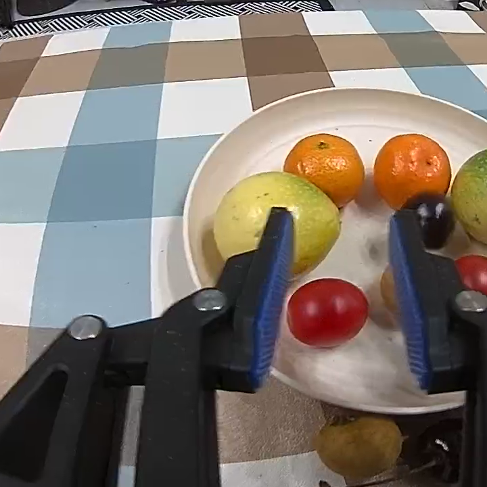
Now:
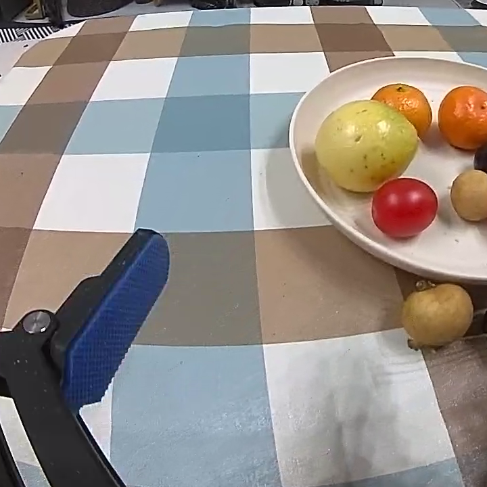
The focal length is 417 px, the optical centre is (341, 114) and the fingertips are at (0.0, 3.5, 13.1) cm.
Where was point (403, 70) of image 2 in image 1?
[334, 108]
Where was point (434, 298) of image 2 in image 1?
[351, 438]
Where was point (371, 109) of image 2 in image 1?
[275, 192]
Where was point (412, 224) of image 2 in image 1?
[334, 335]
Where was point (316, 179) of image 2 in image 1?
[215, 274]
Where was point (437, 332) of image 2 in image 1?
[358, 473]
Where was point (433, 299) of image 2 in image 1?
[350, 439]
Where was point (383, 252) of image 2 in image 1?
[293, 383]
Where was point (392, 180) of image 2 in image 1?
[306, 284]
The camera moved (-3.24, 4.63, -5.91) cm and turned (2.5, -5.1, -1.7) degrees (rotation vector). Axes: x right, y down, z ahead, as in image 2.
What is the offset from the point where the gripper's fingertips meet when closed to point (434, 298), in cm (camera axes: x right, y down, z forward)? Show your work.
Match in image 1: (351, 438)
Lens distortion: too large to triangulate
Estimated depth ≈ 17.9 cm
Right of the camera ≈ 4.4 cm
Down from the camera ≈ 8.7 cm
From the fingertips = (right, down, depth) - fingertips = (4.4, 8.7, 17.9) - (0.0, 3.5, 13.1) = (4.4, 5.2, 4.8) cm
Between the fingers? no
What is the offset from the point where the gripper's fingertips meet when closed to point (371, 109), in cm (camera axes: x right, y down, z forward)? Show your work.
Match in image 1: (275, 192)
Lens distortion: small
Without the rotation = (275, 192) rotated by (-2.5, 5.1, 1.7) degrees = (310, 209)
Shift in y = 209 - 109 = 100 px
Pixels from centre = 209 - 114 = 95 px
Depth = (focal length × move down - pixels from centre × move ahead) / shift = (417 × 4.63 - 95 × (-5.91)) / 100 = (1930.71 - (-561.45)) / 100 = 2492.16 / 100 = 24.9 cm
Right of the camera = (x - centre x) × depth / focal length = (371 - 341) × 24.9 / 417 = 1.8 cm
Down from the camera = (y - centre y) × depth / focal length = (109 - 114) × 24.9 / 417 = -0.3 cm
From the fingertips = (right, down, depth) - fingertips = (1.8, -0.3, 24.9) - (0.0, 3.5, 13.1) = (1.8, -3.8, 11.8) cm
Between the fingers? no
